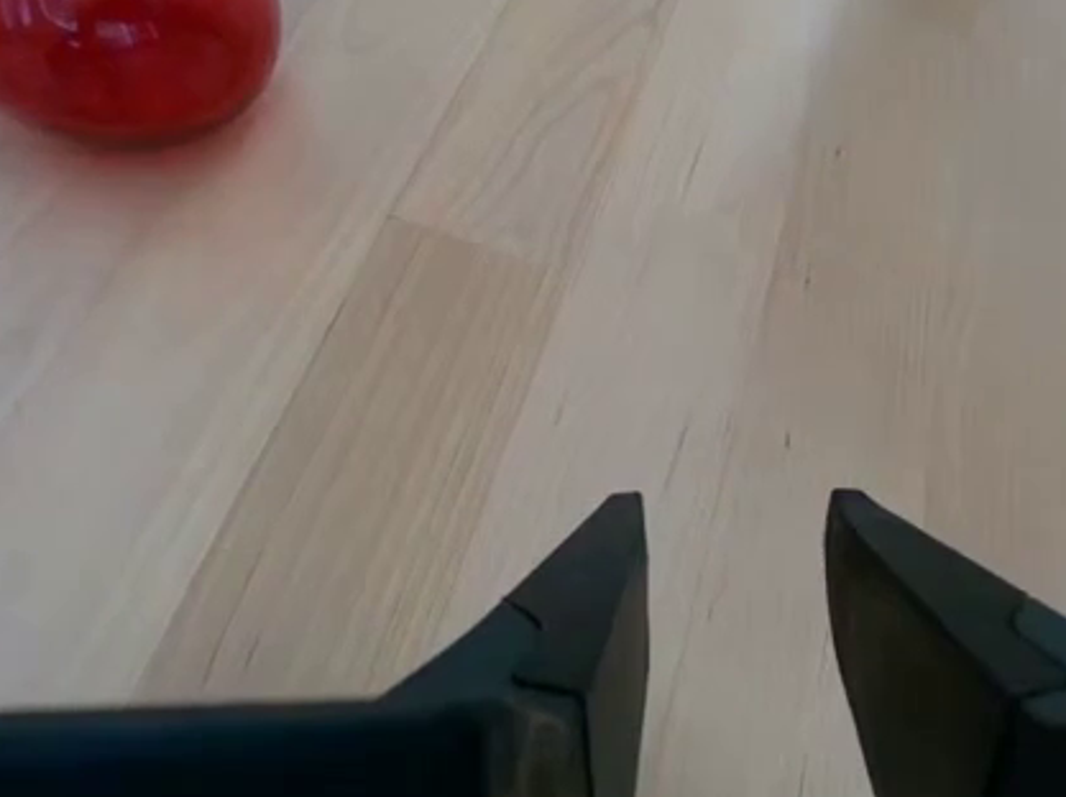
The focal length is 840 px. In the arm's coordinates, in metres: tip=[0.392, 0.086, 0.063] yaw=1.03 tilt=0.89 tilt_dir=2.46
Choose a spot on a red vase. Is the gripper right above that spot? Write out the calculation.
Red vase: pixel (90, 29)
Where the gripper would land: (650, 655)
Error right in the picture ≈ -0.125 m
Error up in the picture ≈ 0.115 m
Picture right, in the arm's axes = (cos(yaw), sin(yaw)) = (cos(1.03), sin(1.03)) = (0.515, 0.857)
Picture up, in the arm's axes = (-sin(yaw), cos(yaw)) = (-0.857, 0.515)
Move = error right * picture right + error up * picture up = -0.125 * (0.515, 0.857) + 0.115 * (-0.857, 0.515) = (-0.163, -0.048) m
Goal = tip + move = (0.392, 0.086) + (-0.163, -0.048) = (0.229, 0.038) m
Distance to move = sqrt((-0.163)^2 + (-0.048)^2) = 0.170 m
Lined up (within 0.02 m)? 0.170 >= 0.02, so no
